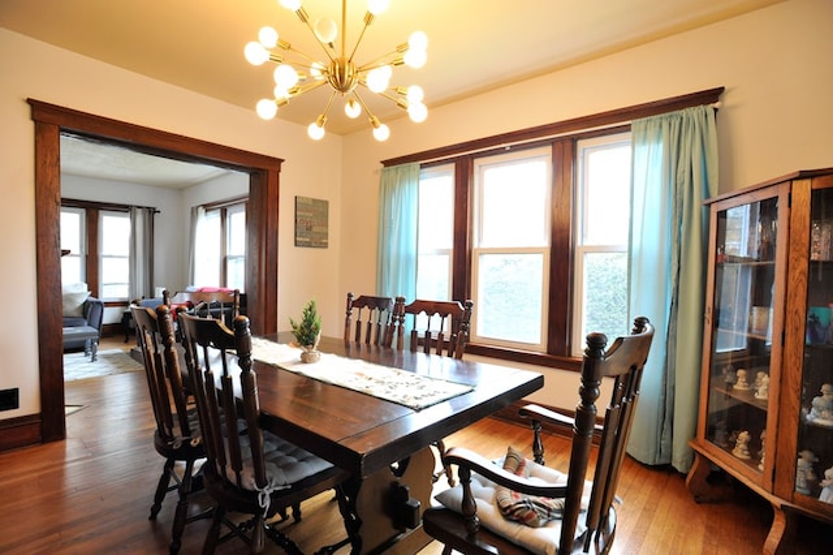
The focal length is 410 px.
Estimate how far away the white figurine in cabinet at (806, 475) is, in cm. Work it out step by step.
Endpoints: (809, 450), (805, 494)
True span ~ 18.8 cm
Span in the image = sqrt((809 - 805)**2 + (494 - 450)**2) = 44 px
Distance from the camera = focal length * true span / span in the image = 410 * 18.8 / 44 = 175.2 cm
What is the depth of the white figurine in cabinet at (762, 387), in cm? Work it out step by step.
Endpoints: (762, 371), (760, 400)
True span ~ 13.4 cm
Span in the image = sqrt((762 - 760)**2 + (400 - 371)**2) = 29 px
Distance from the camera = focal length * true span / span in the image = 410 * 13.4 / 29 = 189.4 cm
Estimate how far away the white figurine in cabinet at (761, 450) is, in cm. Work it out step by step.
Endpoints: (763, 428), (760, 470)
True span ~ 19.3 cm
Span in the image = sqrt((763 - 760)**2 + (470 - 428)**2) = 42 px
Distance from the camera = focal length * true span / span in the image = 410 * 19.3 / 42 = 188.4 cm
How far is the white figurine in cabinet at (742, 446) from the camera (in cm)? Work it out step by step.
Endpoints: (743, 430), (743, 459)
True span ~ 14.2 cm
Span in the image = 459 - 430 = 29 px
Distance from the camera = focal length * true span / span in the image = 410 * 14.2 / 29 = 200.8 cm
